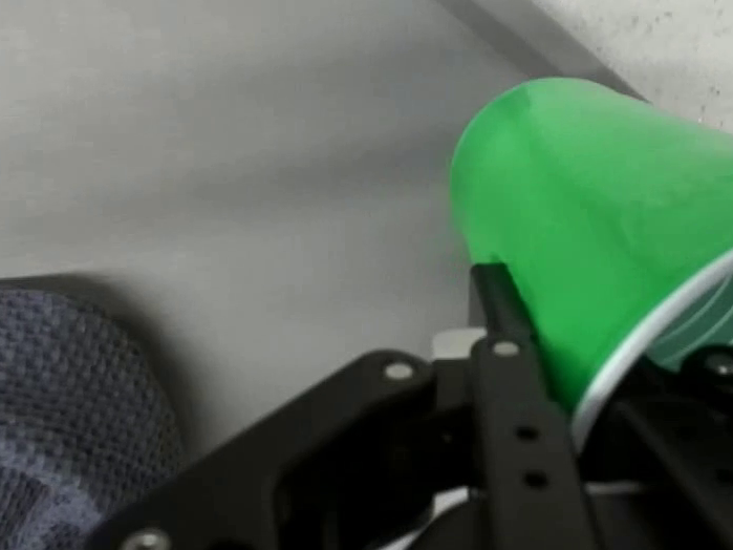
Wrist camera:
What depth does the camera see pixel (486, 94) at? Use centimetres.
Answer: 28.8
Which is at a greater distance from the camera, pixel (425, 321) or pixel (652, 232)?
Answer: pixel (425, 321)
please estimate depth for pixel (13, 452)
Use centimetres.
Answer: 24.4
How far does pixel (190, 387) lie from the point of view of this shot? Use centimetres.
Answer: 33.5
